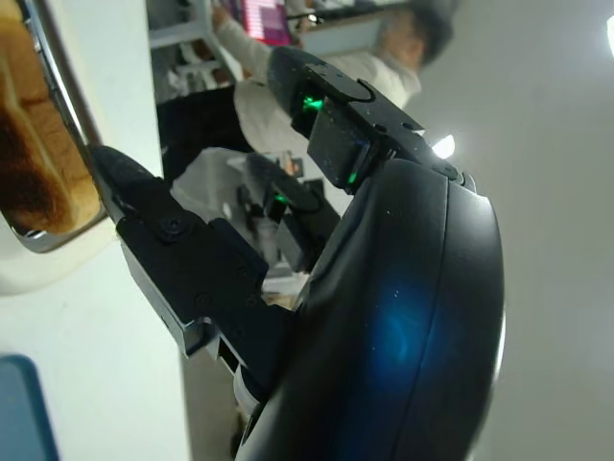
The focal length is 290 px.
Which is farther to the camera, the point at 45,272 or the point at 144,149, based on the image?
the point at 144,149

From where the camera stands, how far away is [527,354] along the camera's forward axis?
2.301 meters

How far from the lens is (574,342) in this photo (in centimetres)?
211.0

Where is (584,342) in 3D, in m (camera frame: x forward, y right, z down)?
(2.069, 2.140, 0.865)

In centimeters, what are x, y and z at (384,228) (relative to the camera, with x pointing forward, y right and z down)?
(6.3, 1.9, 0.1)

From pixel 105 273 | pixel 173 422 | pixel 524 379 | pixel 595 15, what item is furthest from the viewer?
pixel 524 379

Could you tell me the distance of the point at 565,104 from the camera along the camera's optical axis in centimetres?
204.7

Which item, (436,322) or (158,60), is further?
(158,60)

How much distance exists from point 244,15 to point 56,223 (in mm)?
1591

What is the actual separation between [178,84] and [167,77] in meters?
0.084

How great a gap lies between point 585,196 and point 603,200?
10.6 centimetres

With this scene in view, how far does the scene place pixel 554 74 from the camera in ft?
6.795

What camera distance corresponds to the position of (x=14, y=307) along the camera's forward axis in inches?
10.55

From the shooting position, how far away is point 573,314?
6.897 ft

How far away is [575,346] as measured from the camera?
83.00 inches

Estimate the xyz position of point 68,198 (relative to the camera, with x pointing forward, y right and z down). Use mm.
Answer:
(130, -103, -12)

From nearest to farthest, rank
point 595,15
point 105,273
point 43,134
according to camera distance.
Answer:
point 43,134
point 105,273
point 595,15

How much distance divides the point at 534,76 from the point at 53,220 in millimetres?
3014

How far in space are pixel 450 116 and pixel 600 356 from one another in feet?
7.190

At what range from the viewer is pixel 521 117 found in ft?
7.310

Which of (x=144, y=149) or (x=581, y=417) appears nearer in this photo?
(x=144, y=149)

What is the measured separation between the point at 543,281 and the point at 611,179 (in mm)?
849

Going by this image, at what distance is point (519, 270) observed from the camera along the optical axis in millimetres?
2296
